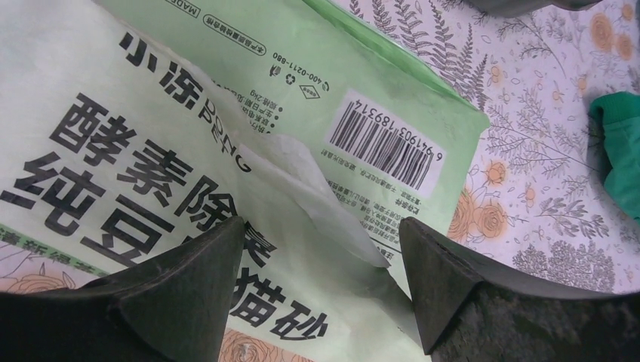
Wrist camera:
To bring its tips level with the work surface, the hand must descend 5 cm.
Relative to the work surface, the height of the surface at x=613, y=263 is 0 cm.
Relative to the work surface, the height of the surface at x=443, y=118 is 4 cm.
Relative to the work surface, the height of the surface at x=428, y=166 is 4 cm.
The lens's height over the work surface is 19 cm.
